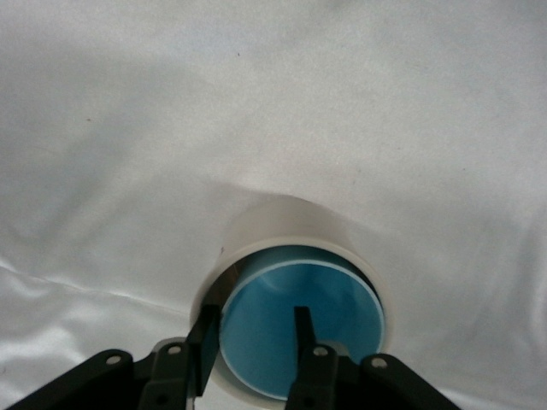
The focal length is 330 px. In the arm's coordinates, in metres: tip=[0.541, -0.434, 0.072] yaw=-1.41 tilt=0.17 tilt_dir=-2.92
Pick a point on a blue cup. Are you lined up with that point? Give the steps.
Blue cup: at (282, 278)
Where the gripper would land: (259, 284)
Offset right in the picture ≈ 0.015 m
Offset up in the picture ≈ 0.000 m
Picture right, in the arm's axes = (cos(yaw), sin(yaw)) = (cos(-1.41), sin(-1.41)) = (0.160, -0.987)
Picture up, in the arm's axes = (-sin(yaw), cos(yaw)) = (0.987, 0.160)
Move = offset right × picture right + offset up × picture up = 0.015 × (0.160, -0.987) + 0.000 × (0.987, 0.160) = (0.002, -0.015) m
New position = tip + move = (0.541, -0.434) + (0.002, -0.015) = (0.543, -0.449) m
Distance to move = √(0.002² + (-0.015)²) = 0.015 m
Lined up (within 0.02 m)? 0.015 < 0.02, so yes
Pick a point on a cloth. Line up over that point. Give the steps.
Cloth: at (156, 119)
Where the gripper would land: (259, 284)
Offset right in the picture ≈ -0.061 m
Offset up in the picture ≈ 0.105 m
Picture right, in the arm's axes = (cos(yaw), sin(yaw)) = (cos(-1.41), sin(-1.41)) = (0.160, -0.987)
Picture up, in the arm's axes = (-sin(yaw), cos(yaw)) = (0.987, 0.160)
Move = offset right × picture right + offset up × picture up = -0.061 × (0.160, -0.987) + 0.105 × (0.987, 0.160) = (0.094, 0.077) m
New position = tip + move = (0.541, -0.434) + (0.094, 0.077) = (0.635, -0.357) m
Distance to move = √(0.094² + 0.077²) = 0.122 m
Lined up already (within 0.02 m)? 0.122 ≥ 0.02, so no
